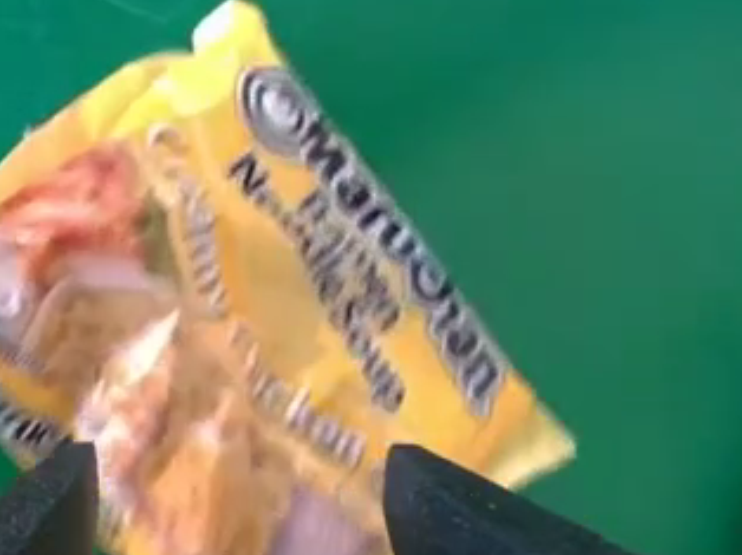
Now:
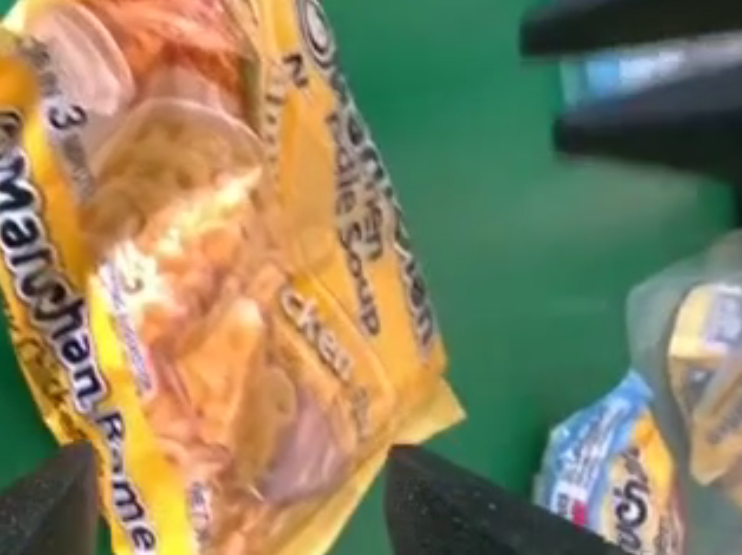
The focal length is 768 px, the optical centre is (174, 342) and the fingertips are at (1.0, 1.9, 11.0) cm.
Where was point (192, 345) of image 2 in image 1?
[155, 471]
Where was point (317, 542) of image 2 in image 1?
out of view
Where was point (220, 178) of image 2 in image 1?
[147, 325]
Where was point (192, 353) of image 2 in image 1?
[156, 477]
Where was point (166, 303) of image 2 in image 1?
[124, 438]
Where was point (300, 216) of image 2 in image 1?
[270, 318]
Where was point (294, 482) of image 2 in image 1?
out of view
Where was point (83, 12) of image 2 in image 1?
out of view
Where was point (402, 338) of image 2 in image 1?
[441, 398]
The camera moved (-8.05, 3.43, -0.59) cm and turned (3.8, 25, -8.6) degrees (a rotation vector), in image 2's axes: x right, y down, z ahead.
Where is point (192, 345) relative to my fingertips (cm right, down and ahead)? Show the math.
In image 1: (155, 471)
Lens distortion: small
Without the rotation = (155, 471) rotated by (-3.8, -25, 8.6) degrees = (-237, 511)
Parallax in x = -237 - 192 = -429 px
Pixels from centre = -237 - 174 = -411 px
Depth = (focal length * move right - pixels from centre * move ahead) / parallax = (768 * (-8.05) - (-411) * (-0.59)) / (-429) = (-6182.4 - 242.49) / (-429) = -6424.89 / (-429) = 15.0 cm
Right of the camera = (x - centre x) * depth / focal length = (192 - 174) * 15.0 / 768 = 0.4 cm
Down from the camera = (y - centre y) * depth / focal length = (345 - 342) * 15.0 / 768 = 0.1 cm
Offset = (right, down, depth) - fingertips = (0.4, 0.1, 15.0) - (1.0, 1.9, 11.0) = (-0.6, -1.8, 4.0) cm
If I closed now, would that point be between the fingertips? no
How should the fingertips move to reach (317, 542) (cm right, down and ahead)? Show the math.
In image 1: out of view, so can't triangulate
Estimated depth: about 16.8 cm
Right of the camera = (x - centre x) * depth / focal length = (317 - 174) * 16.8 / 768 = 3.1 cm
Down from the camera = (y - centre y) * depth / focal length = (542 - 342) * 16.8 / 768 = 4.4 cm
Offset = (right, down, depth) - fingertips = (3.1, 4.4, 16.8) - (1.0, 1.9, 11.0) = (2.1, 2.5, 5.8) cm
If I closed now, would that point be between the fingertips? no
